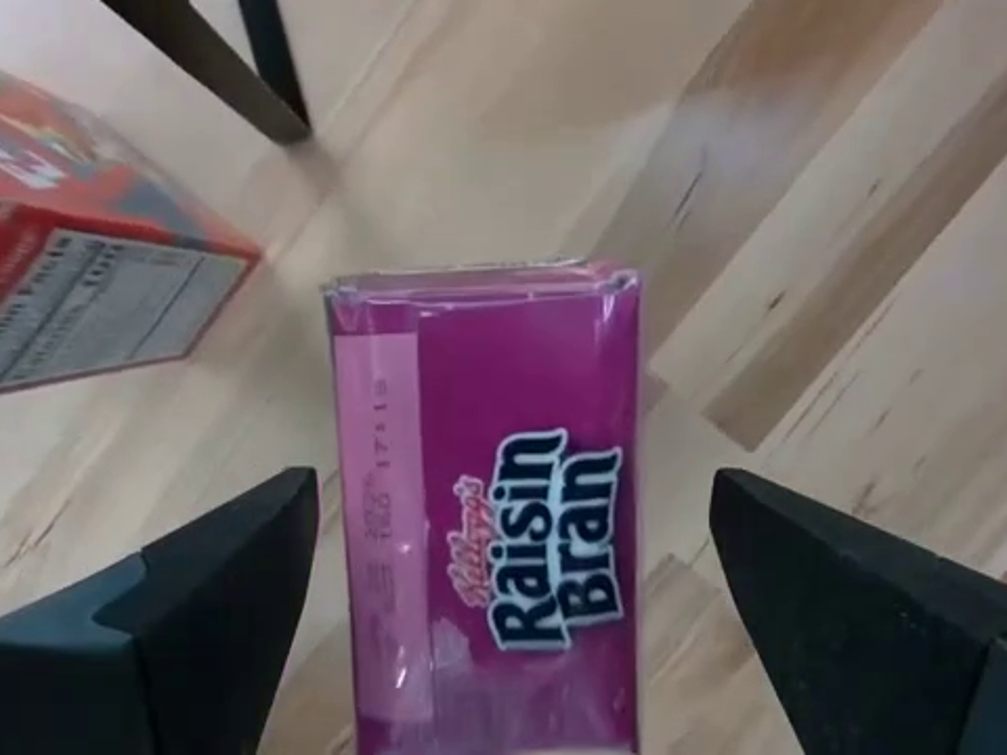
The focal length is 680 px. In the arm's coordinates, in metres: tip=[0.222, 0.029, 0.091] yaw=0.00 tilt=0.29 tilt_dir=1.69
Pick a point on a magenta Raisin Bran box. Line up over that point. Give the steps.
Magenta Raisin Bran box: pixel (489, 493)
Where the gripper would land: (525, 501)
Offset right in the image: about -0.006 m
Offset up in the image: about 0.007 m
Image right, in the arm's axes = (cos(yaw), sin(yaw)) = (cos(0.00), sin(0.00)) = (1.000, 0.000)
Image up, in the arm's axes = (-sin(yaw), cos(yaw)) = (0.000, 1.000)
Move = offset right * image right + offset up * image up = -0.006 * (1.000, 0.000) + 0.007 * (0.000, 1.000) = (-0.006, 0.007) m
Target = tip + move = (0.222, 0.029) + (-0.006, 0.007) = (0.216, 0.036) m
Distance to move = sqrt((-0.006)^2 + 0.007^2) = 0.009 m
Lined up to begin with (within 0.02 m)? 0.009 < 0.02, so yes
